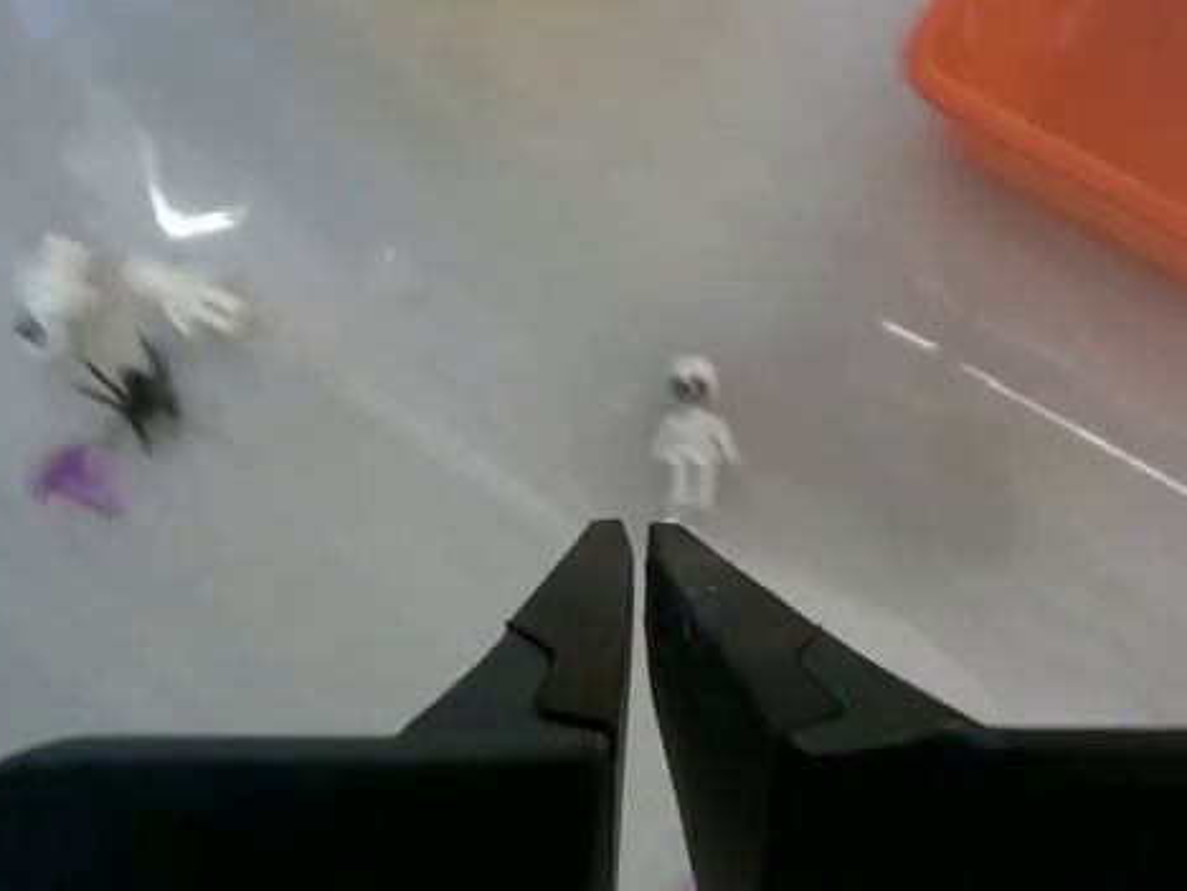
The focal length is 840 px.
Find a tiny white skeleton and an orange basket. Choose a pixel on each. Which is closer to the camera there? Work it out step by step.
Tiny white skeleton: pixel (693, 448), depth ≈ 20.5 cm
Orange basket: pixel (1173, 100), depth ≈ 17.4 cm
Comparison: 17.4 < 20.5
Answer: orange basket
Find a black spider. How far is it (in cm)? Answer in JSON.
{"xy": [140, 397], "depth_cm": 24.1}
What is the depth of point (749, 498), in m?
0.203
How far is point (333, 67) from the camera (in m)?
0.221
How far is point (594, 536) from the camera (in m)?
0.102
